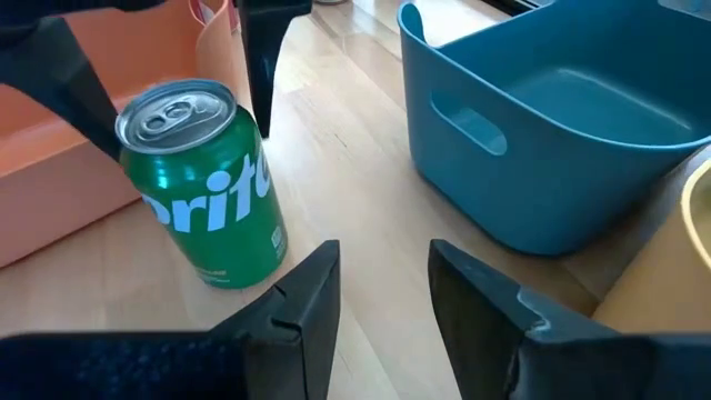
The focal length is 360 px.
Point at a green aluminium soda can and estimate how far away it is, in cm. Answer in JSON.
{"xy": [193, 161], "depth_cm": 15.5}
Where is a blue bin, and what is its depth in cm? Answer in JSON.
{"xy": [559, 101], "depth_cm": 35.8}
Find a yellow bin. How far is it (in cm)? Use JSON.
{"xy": [658, 299], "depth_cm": 14.1}
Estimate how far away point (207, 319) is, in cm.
23.1
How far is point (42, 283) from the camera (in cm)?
25.0
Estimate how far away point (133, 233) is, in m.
0.275
